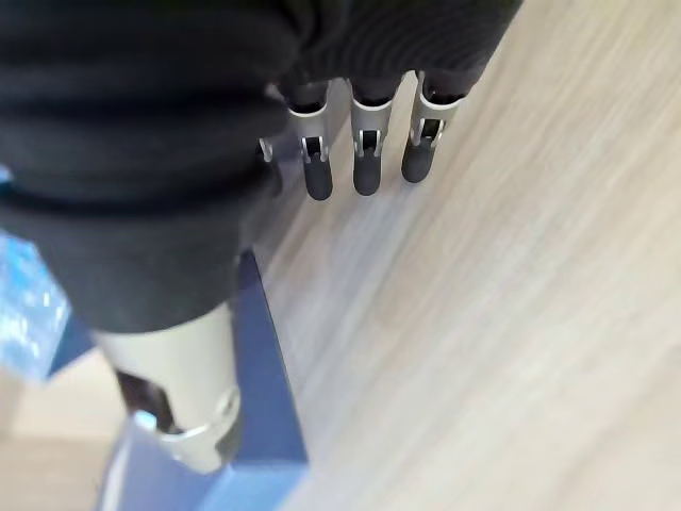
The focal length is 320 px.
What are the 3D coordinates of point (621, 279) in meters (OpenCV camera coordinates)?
(0.071, 0.003, 0.078)

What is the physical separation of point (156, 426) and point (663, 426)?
0.109 metres

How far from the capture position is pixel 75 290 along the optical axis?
4.8cm

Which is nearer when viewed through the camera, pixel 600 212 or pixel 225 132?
pixel 225 132

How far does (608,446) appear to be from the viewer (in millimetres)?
74

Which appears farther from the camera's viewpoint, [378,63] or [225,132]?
[378,63]

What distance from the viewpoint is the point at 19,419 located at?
1.052 feet

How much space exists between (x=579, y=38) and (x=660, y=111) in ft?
0.110

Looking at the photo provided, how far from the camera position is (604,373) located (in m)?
0.077

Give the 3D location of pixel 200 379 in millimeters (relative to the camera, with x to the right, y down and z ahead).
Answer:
(-27, 23, 66)

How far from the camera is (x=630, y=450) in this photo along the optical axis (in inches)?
2.79

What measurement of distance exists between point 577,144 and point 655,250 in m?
0.035

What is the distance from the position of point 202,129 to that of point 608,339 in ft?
0.323

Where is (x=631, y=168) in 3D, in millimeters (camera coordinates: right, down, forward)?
(76, -25, 80)

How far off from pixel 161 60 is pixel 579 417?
0.362 ft

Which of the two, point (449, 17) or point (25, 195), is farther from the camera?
point (449, 17)

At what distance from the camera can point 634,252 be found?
0.077 m

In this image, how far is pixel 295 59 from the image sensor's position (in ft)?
0.201

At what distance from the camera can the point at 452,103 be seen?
9.5 centimetres

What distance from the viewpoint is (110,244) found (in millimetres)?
43
